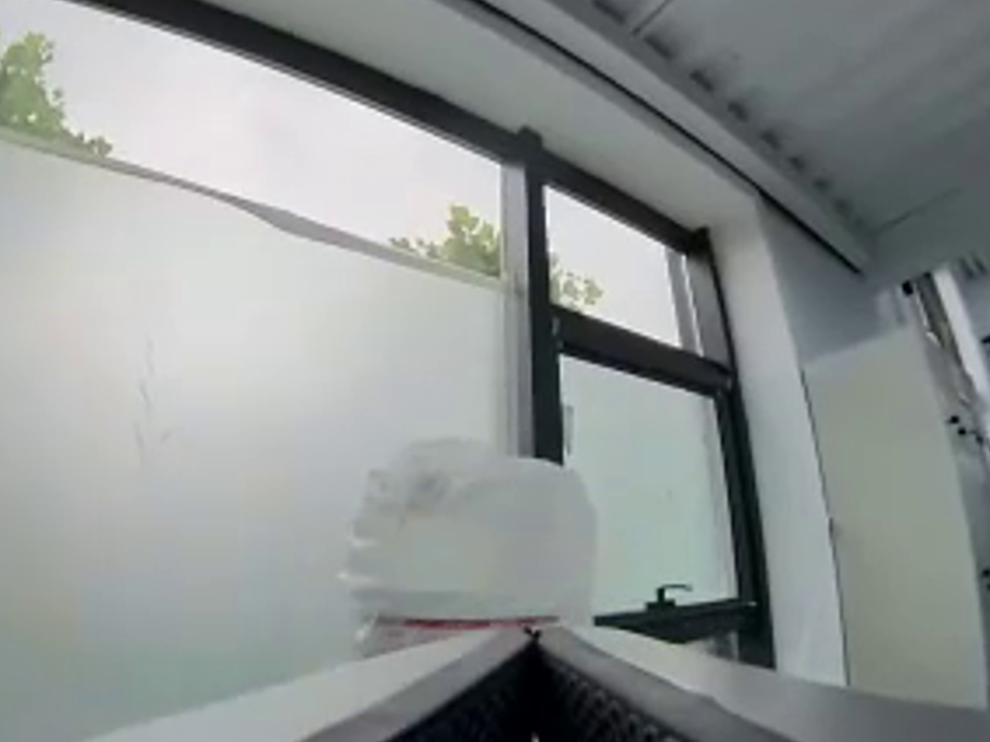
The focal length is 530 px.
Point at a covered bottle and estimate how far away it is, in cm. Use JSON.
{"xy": [463, 547], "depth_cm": 45.8}
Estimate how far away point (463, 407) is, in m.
1.26
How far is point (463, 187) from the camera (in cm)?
152.6
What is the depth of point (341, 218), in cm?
123.1
